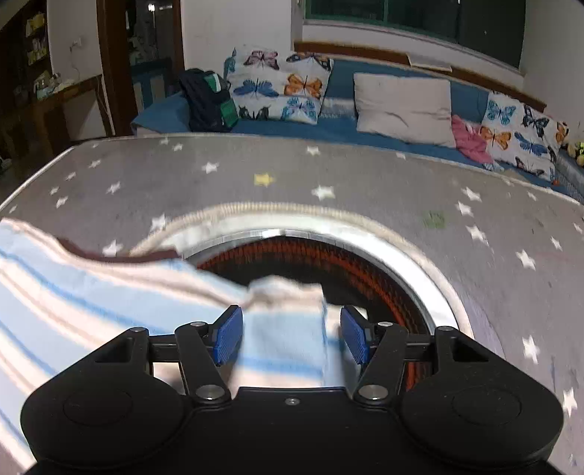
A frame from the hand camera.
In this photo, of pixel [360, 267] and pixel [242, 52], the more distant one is pixel [242, 52].
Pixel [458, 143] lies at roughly 1.33 m from the camera.
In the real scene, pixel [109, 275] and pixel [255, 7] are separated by 1.94 m, point to point.
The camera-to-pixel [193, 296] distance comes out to 0.19 m.
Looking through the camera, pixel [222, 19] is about 1.43 m away.
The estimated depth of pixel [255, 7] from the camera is 1.36 m.
